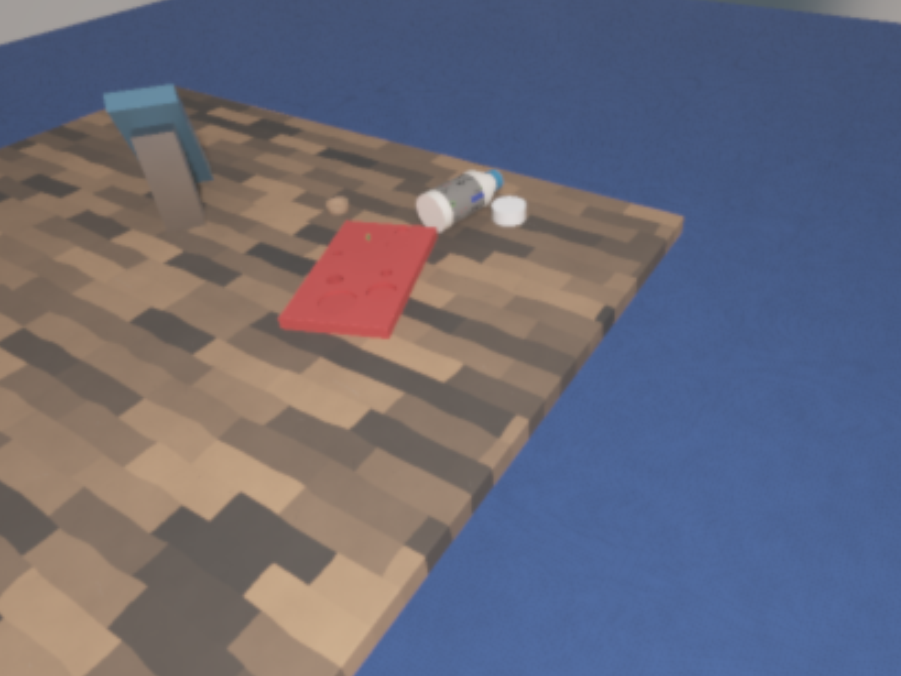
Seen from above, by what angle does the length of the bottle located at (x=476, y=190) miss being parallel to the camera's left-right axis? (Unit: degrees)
44 degrees
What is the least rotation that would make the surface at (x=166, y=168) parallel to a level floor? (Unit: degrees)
90 degrees
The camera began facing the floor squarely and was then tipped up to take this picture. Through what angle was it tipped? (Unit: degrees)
50 degrees
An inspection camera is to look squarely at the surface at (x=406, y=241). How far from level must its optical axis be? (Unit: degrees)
89 degrees
